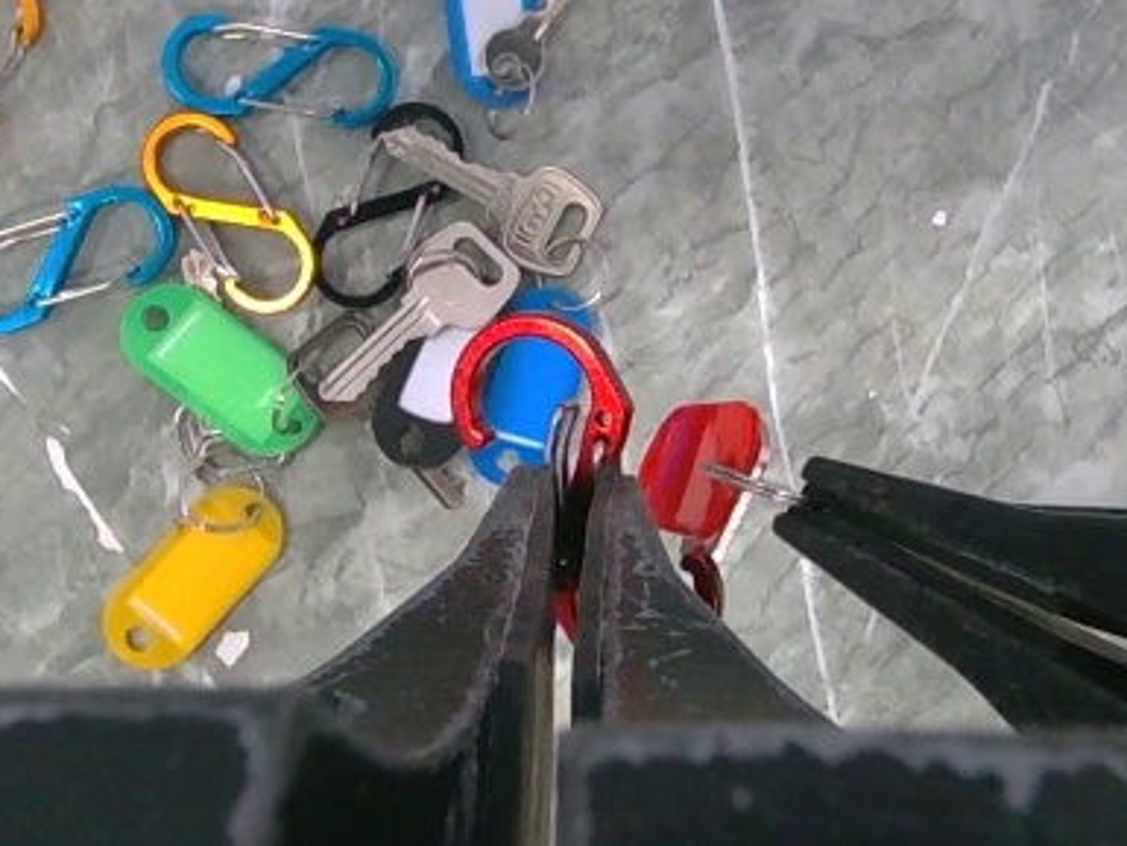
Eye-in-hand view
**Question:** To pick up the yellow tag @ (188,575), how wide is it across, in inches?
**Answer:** 0.9 inches

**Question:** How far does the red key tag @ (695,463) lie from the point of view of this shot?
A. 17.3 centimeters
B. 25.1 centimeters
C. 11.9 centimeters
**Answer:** A. 17.3 centimeters

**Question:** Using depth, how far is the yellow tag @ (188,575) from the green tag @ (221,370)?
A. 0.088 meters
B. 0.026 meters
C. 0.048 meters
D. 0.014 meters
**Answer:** C. 0.048 meters

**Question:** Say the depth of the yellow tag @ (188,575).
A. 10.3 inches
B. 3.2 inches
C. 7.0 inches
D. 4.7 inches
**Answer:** A. 10.3 inches

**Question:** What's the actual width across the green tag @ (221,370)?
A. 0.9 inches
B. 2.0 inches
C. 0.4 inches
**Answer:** A. 0.9 inches

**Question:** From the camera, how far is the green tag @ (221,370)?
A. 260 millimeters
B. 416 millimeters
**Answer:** A. 260 millimeters

